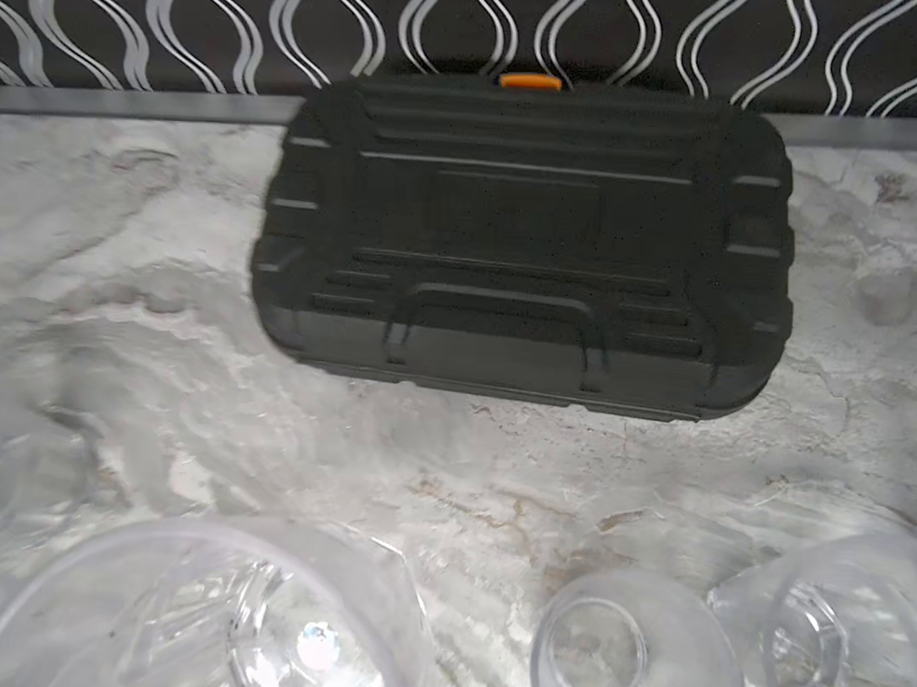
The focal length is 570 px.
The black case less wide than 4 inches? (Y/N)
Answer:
N
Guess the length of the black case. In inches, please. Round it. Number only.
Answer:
10
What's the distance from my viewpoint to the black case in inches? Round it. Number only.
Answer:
10
